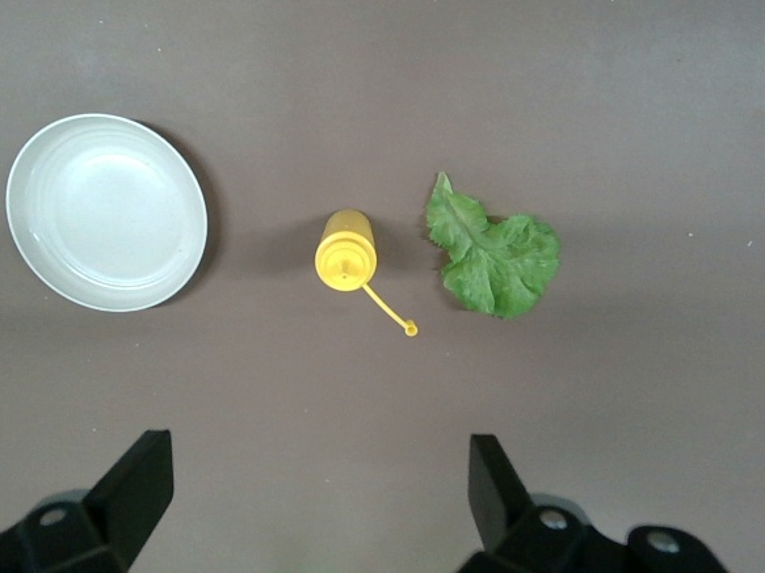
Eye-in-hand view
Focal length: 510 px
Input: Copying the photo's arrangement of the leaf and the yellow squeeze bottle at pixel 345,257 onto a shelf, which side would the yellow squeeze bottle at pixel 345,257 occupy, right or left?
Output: left
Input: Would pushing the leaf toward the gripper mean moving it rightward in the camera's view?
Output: no
